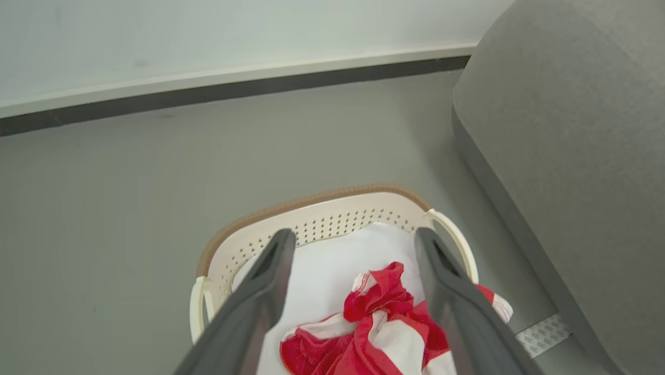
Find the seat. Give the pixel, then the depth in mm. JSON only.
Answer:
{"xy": [603, 164], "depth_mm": 328}

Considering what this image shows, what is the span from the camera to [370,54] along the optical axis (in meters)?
0.694

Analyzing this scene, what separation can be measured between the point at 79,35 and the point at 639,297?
86.1 centimetres

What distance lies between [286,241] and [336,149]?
0.537 m

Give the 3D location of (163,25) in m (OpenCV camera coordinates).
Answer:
(-0.281, -0.268, 0.522)

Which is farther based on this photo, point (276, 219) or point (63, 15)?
point (63, 15)

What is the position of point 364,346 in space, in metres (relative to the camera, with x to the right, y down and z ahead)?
(0.034, 0.168, 0.300)

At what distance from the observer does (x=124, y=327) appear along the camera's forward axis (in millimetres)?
417

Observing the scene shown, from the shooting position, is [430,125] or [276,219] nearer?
[276,219]

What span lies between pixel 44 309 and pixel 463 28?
0.961 meters

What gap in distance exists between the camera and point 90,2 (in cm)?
46.2

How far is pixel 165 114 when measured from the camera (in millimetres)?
635

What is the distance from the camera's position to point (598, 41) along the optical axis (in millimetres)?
338

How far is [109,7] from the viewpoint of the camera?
18.72 inches

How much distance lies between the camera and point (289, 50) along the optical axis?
2.067 ft

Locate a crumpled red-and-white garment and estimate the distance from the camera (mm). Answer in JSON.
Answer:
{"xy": [383, 346], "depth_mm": 288}

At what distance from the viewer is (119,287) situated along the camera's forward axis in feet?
1.464

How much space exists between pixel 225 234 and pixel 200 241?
0.182m

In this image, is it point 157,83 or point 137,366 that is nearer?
point 137,366
